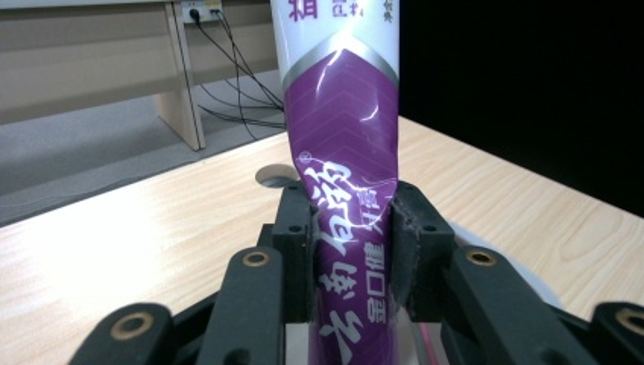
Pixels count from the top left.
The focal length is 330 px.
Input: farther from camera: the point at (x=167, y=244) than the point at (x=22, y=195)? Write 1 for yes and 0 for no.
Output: 0
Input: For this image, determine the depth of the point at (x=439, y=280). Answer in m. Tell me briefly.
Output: Roughly 0.07 metres from the viewpoint.
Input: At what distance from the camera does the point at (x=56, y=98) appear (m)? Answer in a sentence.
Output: The camera is 1.25 metres from the point at (x=56, y=98).
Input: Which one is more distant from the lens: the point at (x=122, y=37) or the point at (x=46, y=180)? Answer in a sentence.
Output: It would be the point at (x=46, y=180).
